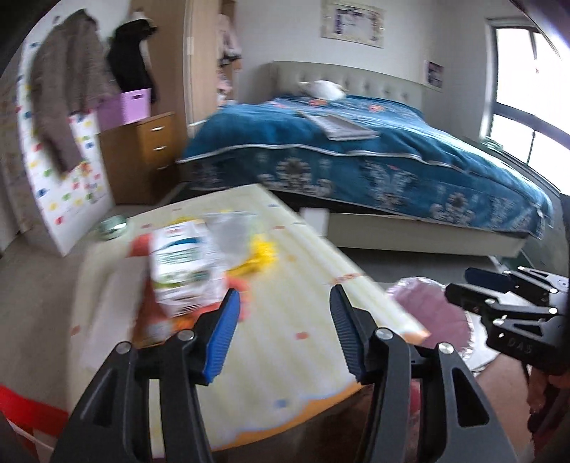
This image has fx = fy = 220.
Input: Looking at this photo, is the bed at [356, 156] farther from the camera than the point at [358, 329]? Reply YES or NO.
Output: YES
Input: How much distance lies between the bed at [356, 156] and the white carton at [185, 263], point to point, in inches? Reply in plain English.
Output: It's about 21 in.
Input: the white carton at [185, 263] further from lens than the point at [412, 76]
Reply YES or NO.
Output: NO
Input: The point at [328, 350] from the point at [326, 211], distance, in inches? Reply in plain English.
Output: 21 in
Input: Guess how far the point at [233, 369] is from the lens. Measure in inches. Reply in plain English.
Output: That's 7 in.
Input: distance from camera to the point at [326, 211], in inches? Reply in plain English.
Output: The depth is 28 in.
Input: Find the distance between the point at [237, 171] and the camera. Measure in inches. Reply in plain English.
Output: The point at [237, 171] sits about 25 in away.
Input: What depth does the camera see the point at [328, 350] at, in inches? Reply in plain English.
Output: It's roughly 8 in from the lens.
